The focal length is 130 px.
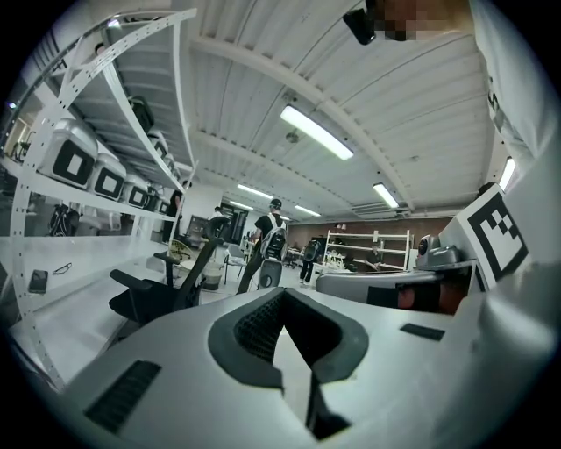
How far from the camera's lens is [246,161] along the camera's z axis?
3.164 metres

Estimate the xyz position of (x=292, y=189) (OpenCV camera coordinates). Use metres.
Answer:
(0.348, -1.084, 4.267)

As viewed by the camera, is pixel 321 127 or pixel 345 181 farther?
pixel 345 181

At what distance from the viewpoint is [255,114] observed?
1737 mm

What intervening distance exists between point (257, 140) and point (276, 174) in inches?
48.20

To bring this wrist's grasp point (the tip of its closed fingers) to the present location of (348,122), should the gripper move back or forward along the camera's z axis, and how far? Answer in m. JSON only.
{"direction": "forward", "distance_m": 1.281}

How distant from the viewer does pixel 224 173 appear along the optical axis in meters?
4.050

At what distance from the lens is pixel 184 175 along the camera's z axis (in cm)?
401.6

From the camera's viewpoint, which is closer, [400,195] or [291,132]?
[291,132]

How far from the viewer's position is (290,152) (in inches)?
99.38

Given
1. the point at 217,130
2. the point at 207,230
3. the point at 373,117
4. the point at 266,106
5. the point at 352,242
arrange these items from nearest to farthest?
1. the point at 207,230
2. the point at 373,117
3. the point at 266,106
4. the point at 217,130
5. the point at 352,242

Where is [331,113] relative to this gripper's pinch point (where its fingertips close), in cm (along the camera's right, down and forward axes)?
(60.8, -140.1, 119.1)

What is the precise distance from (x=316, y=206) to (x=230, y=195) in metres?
3.434

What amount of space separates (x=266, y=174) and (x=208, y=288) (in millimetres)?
3128

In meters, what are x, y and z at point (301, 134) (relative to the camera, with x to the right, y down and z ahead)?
(0.343, -1.500, 1.994)

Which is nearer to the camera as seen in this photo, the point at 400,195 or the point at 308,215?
the point at 400,195

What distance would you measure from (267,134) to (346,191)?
8.693ft

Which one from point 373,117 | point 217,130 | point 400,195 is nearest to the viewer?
point 373,117

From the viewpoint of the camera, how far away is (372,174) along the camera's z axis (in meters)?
2.468

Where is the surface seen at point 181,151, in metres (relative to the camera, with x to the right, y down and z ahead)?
(-1.257, -0.894, 1.298)

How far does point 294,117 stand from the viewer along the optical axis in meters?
1.348

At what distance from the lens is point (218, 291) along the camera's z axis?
1969 mm

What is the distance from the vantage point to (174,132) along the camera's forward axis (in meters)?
0.963

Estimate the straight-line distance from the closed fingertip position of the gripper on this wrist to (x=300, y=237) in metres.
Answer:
5.849

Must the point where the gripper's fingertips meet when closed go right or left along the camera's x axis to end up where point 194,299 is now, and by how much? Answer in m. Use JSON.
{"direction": "left", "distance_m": 0.583}

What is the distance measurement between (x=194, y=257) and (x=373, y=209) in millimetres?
5621

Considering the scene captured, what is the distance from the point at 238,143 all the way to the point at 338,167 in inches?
86.75
